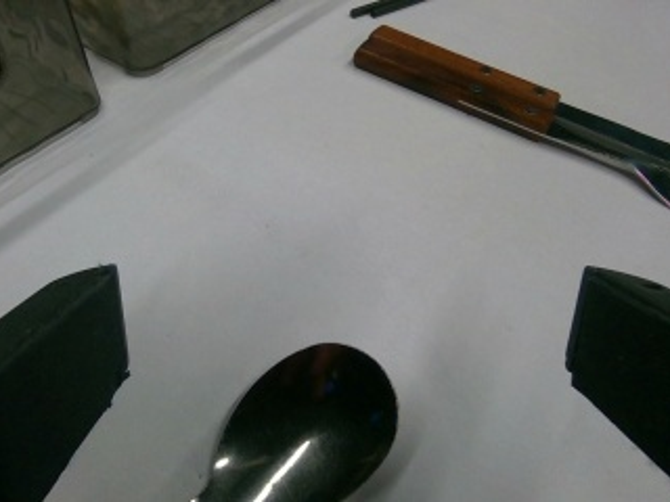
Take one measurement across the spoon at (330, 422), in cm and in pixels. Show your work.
True size ≈ 4.2 cm
Endpoints: (227, 422), (396, 422)
Size in the image = 396 - 227 = 169 px
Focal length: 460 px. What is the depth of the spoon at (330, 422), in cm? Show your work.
Depth = focal length * true size / size in the image = 460 * 4.2 / 169 = 11.4 cm
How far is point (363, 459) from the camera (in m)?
0.109
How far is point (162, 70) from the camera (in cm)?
22.1
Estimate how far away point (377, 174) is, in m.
0.188
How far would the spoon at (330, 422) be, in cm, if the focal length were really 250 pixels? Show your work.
Depth = focal length * true size / size in the image = 250 * 4.2 / 169 = 6.2 cm
